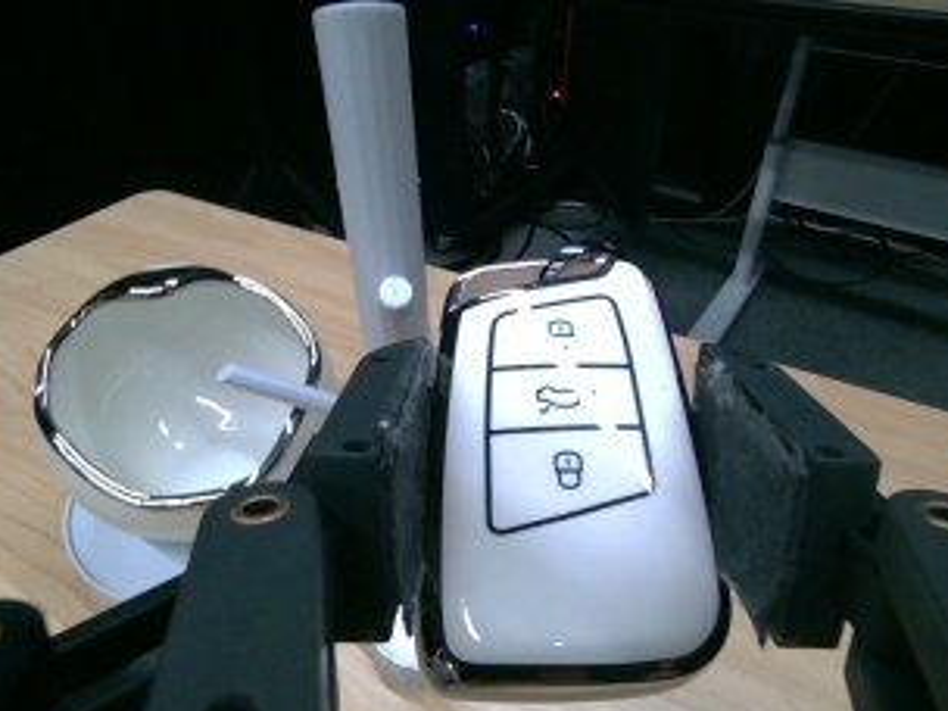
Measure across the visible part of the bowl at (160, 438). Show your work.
Actual size: about 12.4 cm
Opposite edges: (59, 476), (294, 312)
Size in pixels = sqrt((294 - 59)^2 + (476 - 312)^2) = 287 px
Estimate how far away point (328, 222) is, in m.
1.641
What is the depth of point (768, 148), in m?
1.522
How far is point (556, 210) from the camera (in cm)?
207.1
